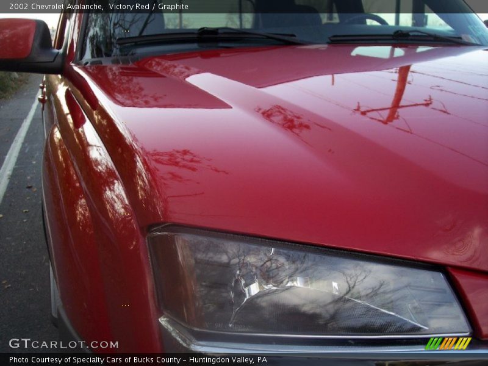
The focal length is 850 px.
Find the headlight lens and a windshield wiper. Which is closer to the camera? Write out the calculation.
Headlight lens: at (297, 288), depth ≈ 140.3 cm
Windshield wiper: at (210, 36), depth ≈ 233.2 cm
Compare the depths: 140.3 < 233.2
Closer to the camera: headlight lens
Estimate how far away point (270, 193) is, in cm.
142.0
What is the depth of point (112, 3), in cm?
230.5
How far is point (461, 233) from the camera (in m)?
1.37
